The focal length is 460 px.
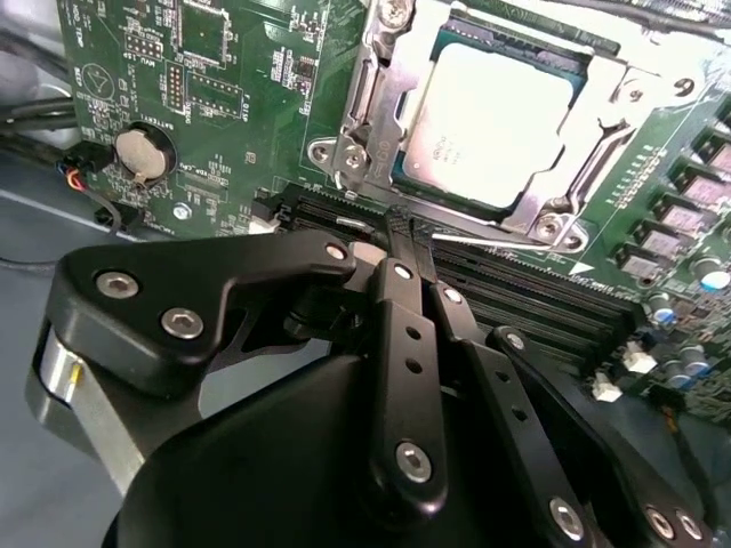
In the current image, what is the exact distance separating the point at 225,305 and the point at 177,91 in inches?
4.35

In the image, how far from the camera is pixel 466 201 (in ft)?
0.50

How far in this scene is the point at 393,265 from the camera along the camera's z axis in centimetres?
11.9

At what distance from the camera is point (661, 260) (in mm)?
156

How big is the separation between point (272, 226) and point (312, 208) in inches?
0.64

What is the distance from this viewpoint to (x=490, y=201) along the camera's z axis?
0.15m

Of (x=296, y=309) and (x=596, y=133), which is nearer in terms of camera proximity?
(x=296, y=309)

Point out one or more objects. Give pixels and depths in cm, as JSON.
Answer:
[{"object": "cpu cover", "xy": [370, 114], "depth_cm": 14.1}, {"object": "green motherboard", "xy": [229, 67], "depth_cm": 14.8}]

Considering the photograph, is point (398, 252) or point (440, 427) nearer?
point (440, 427)

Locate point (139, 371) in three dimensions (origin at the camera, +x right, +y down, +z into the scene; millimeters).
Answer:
(-33, 15, 67)

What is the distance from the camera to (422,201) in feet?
0.52

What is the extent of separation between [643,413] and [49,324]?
0.716ft

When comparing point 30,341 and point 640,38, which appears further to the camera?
point 30,341

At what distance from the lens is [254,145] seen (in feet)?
0.54

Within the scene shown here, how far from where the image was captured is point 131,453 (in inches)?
2.47

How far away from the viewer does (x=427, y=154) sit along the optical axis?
0.14 m

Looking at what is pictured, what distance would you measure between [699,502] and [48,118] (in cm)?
29.5

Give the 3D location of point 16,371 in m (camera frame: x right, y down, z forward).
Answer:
(-0.110, 0.032, 0.142)
